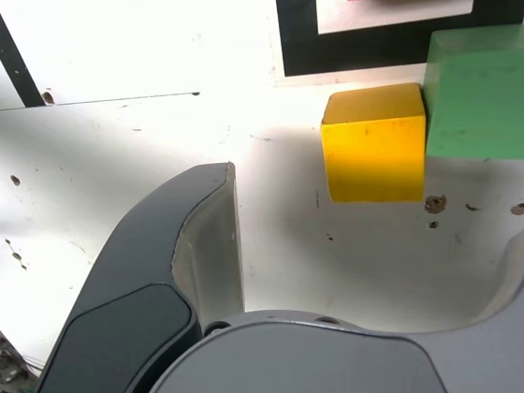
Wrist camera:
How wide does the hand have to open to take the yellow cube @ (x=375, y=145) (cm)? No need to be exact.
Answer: 4
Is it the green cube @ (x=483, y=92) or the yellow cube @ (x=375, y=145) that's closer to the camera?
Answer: green cube
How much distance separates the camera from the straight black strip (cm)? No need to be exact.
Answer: 23
